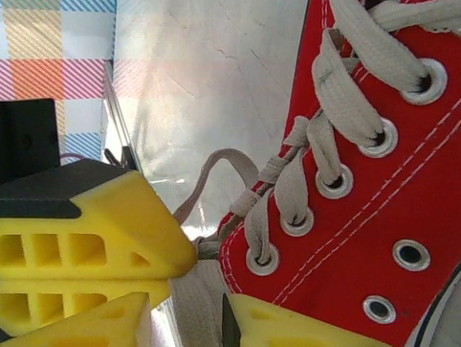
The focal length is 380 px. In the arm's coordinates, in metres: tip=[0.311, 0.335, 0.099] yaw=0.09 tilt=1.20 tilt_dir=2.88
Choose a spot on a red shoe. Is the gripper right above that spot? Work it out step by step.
Red shoe: at (367, 217)
Where the gripper would land: (310, 286)
Error right in the picture ≈ 0.012 m
Error up in the picture ≈ 0.022 m
Picture right, in the arm's axes = (cos(yaw), sin(yaw)) = (cos(0.09), sin(0.09)) = (0.996, 0.090)
Picture up, in the arm's axes = (-sin(yaw), cos(yaw)) = (-0.090, 0.996)
Move = error right * picture right + error up * picture up = 0.012 * (0.996, 0.090) + 0.022 * (-0.090, 0.996) = (0.010, 0.023) m
New position = tip + move = (0.311, 0.335) + (0.010, 0.023) = (0.321, 0.358) m
Length of the move = sqrt(0.010^2 + 0.023^2) = 0.025 m
Lined up (within 0.02 m)? 0.025 >= 0.02, so no
